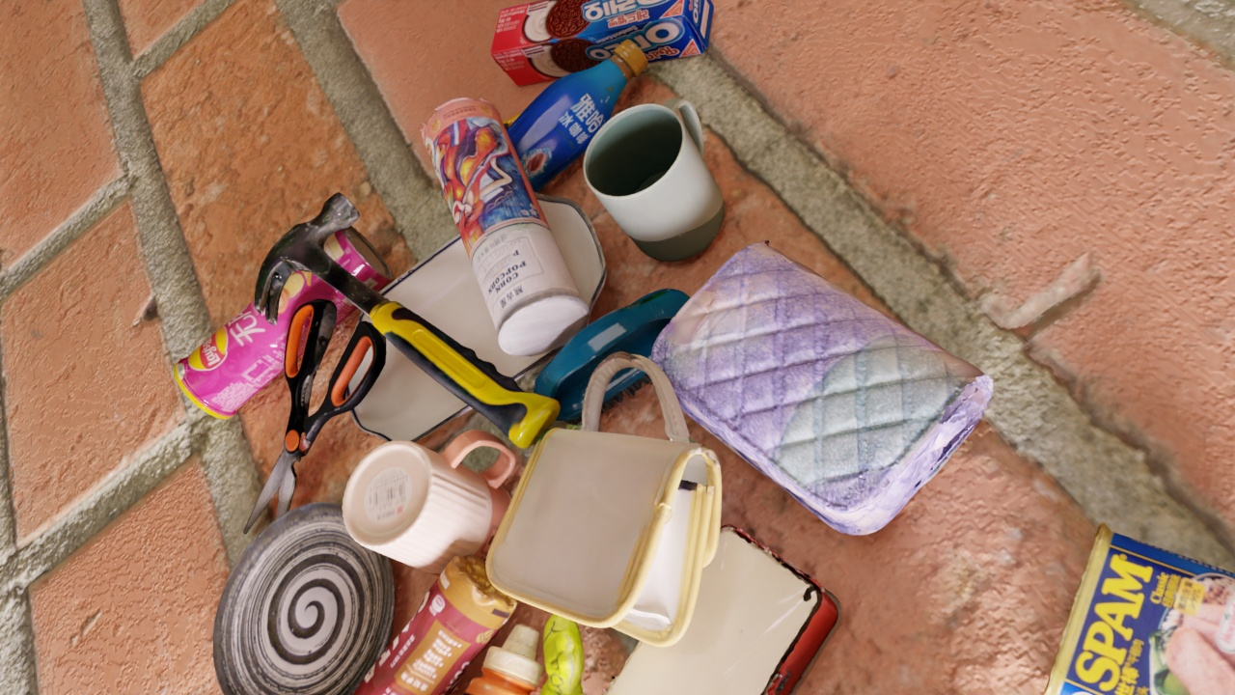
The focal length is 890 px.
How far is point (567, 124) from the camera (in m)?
0.764
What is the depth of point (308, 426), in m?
0.765
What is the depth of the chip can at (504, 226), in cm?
69.5
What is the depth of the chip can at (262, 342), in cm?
83.9
